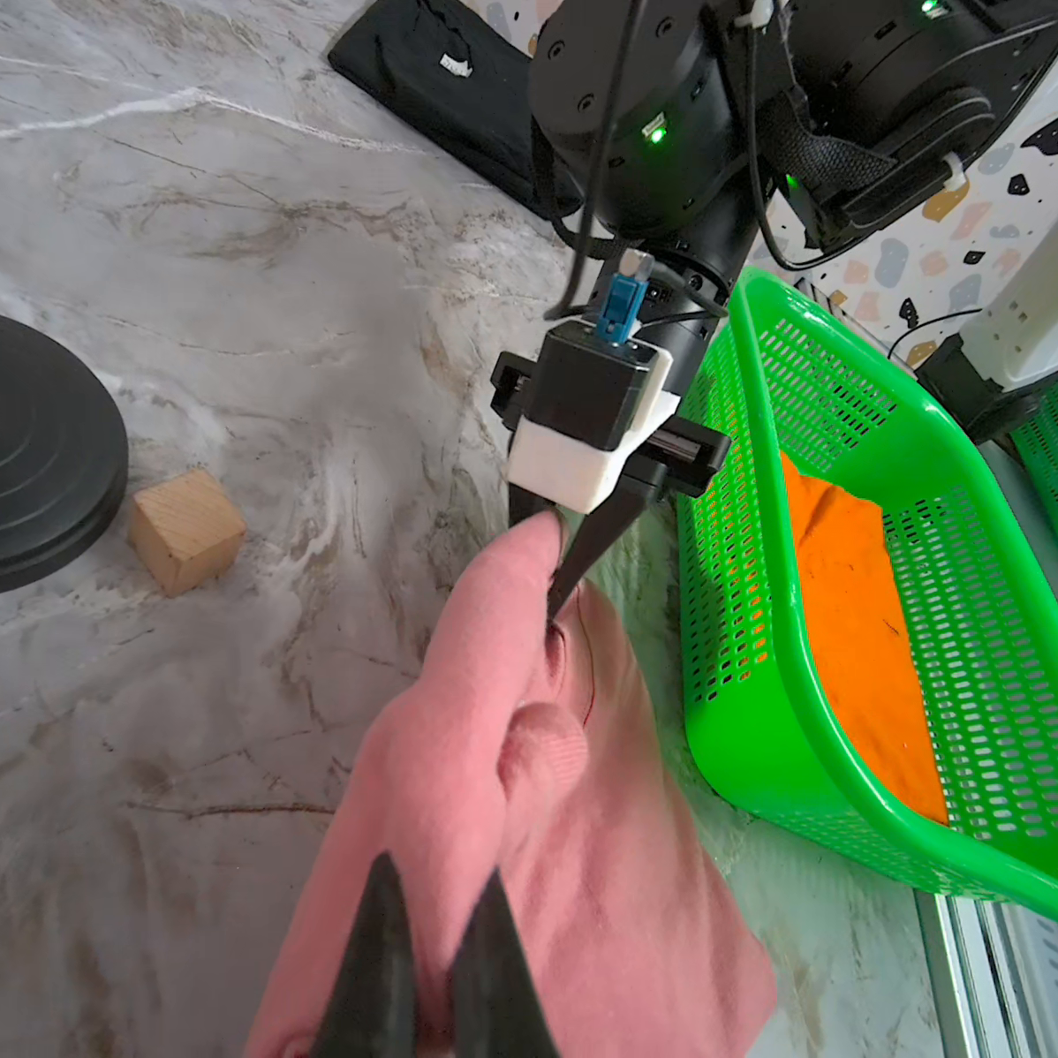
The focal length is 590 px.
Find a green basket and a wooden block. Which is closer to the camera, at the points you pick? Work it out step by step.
Green basket: at (1049, 839), depth: about 32.5 cm
Wooden block: at (184, 522), depth: about 21.1 cm
Compare the depths: 21.1 < 32.5
Closer: wooden block
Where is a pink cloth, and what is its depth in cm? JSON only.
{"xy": [602, 883], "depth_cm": 24.6}
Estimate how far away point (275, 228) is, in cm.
35.0
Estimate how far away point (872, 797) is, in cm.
21.3
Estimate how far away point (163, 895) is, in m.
0.184
